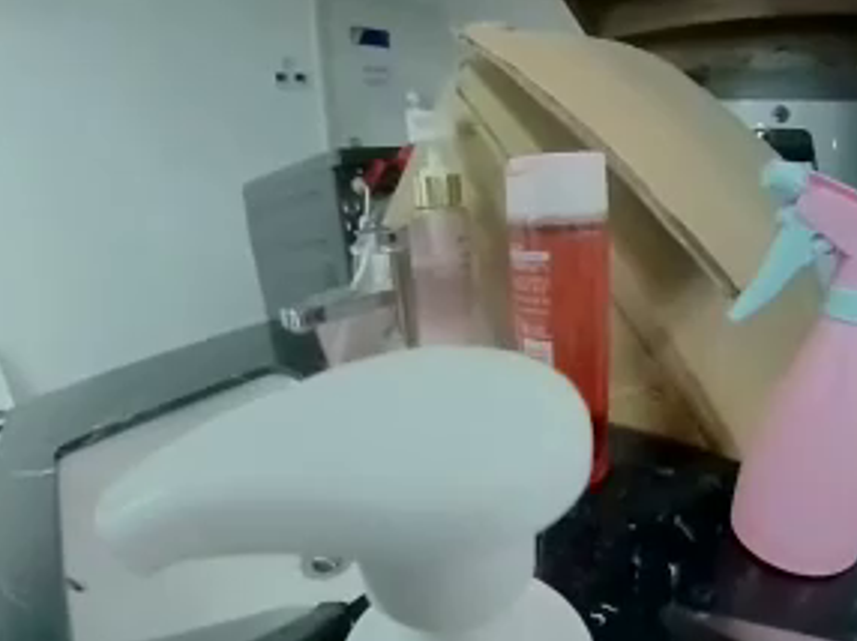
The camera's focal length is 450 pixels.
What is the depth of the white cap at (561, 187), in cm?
24.5
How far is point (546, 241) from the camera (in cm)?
23.6
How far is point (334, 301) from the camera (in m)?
0.391
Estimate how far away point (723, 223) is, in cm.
28.7
